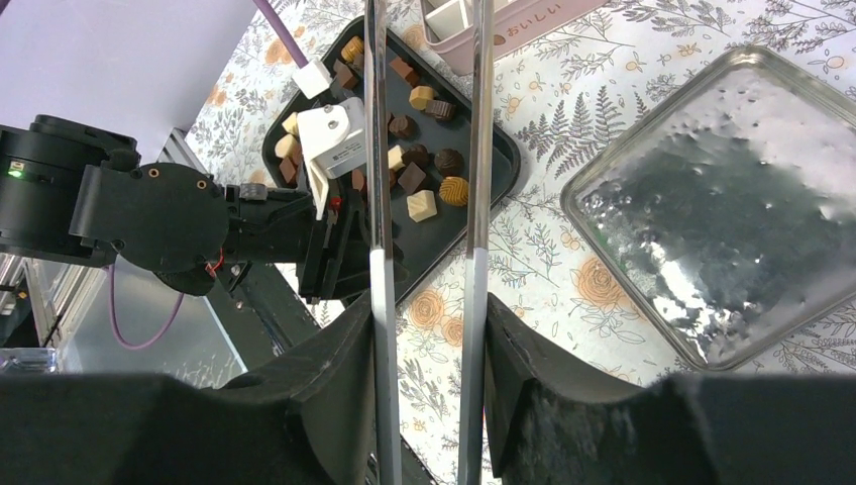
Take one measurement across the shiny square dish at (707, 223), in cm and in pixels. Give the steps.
True size ≈ 18.7 cm
Opposite edges: (664, 102), (830, 308)
Size in the image = √((830 − 664)² + (308 − 102)²) = 265 px
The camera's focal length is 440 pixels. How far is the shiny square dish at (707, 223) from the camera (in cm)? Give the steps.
Depth = focal length × true size / size in the image = 440 × 18.7 / 265 = 31.0 cm
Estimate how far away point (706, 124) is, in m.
0.335
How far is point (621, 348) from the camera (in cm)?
33.7
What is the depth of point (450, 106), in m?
0.453
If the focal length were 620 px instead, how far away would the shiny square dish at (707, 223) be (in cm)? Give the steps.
Depth = focal length × true size / size in the image = 620 × 18.7 / 265 = 43.8 cm
